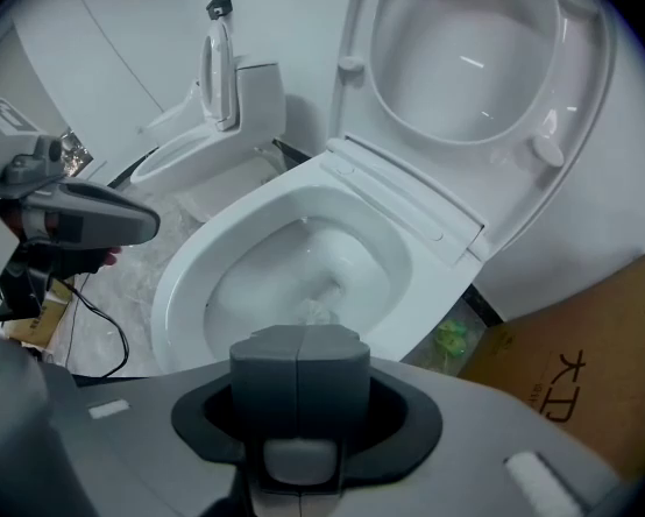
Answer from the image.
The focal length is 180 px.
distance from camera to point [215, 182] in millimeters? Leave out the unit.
694
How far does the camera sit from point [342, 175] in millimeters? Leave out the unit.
309
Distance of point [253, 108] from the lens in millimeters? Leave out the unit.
516
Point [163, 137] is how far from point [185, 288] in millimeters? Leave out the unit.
1641
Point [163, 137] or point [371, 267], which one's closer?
point [371, 267]
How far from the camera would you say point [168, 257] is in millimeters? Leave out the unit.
726
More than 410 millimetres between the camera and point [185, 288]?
No
